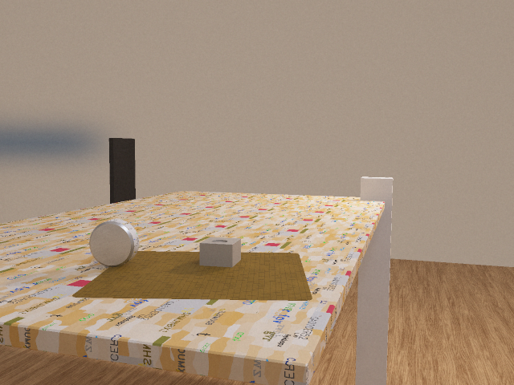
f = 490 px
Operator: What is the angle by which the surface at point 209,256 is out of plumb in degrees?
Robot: 0
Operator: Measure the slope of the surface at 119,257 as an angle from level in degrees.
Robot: 90
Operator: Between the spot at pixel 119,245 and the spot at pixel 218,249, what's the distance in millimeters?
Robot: 179
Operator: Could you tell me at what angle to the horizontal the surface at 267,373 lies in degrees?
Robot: 90
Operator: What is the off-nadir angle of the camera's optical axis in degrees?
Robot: 85
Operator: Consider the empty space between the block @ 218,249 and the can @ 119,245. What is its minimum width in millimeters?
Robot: 112
